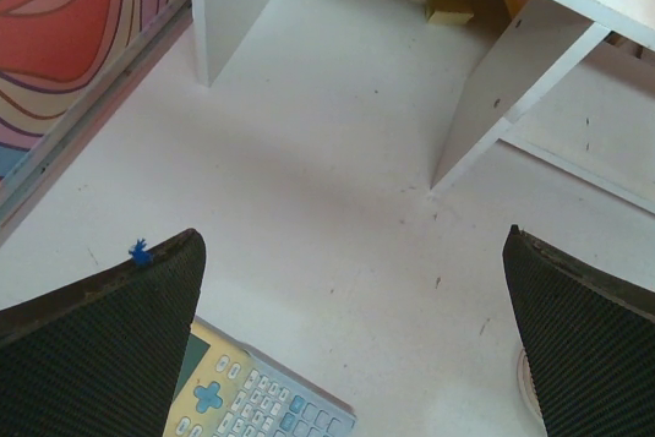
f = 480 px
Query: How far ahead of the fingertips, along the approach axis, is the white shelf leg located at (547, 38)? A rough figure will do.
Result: Around 20cm to go.
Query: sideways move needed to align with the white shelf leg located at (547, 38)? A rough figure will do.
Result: Estimate: 13cm to the right.
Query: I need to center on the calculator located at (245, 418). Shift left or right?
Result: Left, that's it.
